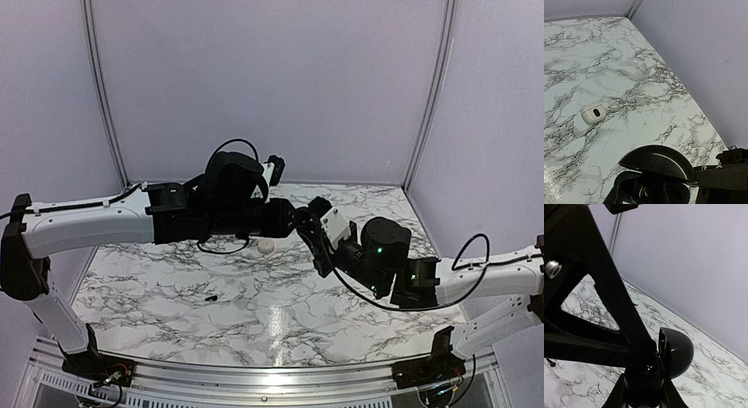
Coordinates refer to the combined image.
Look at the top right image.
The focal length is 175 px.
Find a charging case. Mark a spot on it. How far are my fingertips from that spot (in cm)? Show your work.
Where the fingertips would meet: pixel (641, 194), depth: about 9.3 cm
Charging case: pixel (594, 113), depth: about 37.6 cm
Ahead = object depth - fingertip depth = 37.6 - 9.3 = 28.3 cm
Right of the fingertips: about -10.2 cm
Down from the fingertips: about -3.0 cm
Total distance = sqrt(ahead^2 + right^2 + down^2) = sqrt(28.3^2 + (-10.2)^2 + (-3.0)^2) = 30.2 cm
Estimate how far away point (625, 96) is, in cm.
47.2
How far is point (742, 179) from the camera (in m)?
0.105
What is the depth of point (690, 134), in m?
0.518
